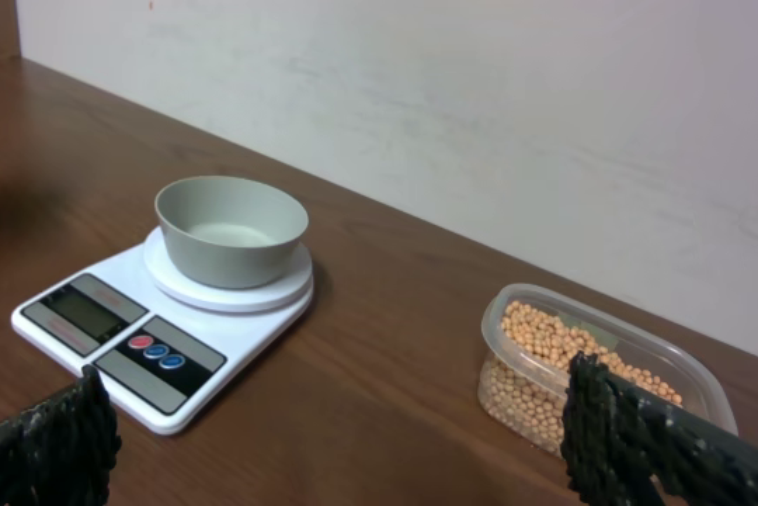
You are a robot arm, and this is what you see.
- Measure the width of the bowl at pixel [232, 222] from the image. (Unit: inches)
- 4.3 inches
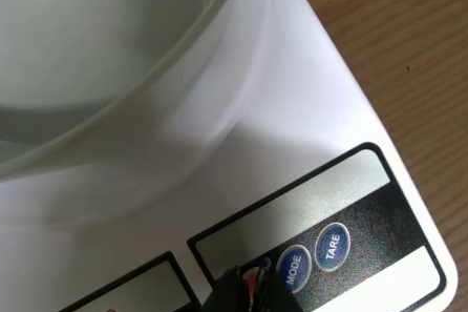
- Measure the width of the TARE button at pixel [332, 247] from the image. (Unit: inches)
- 0.4 inches
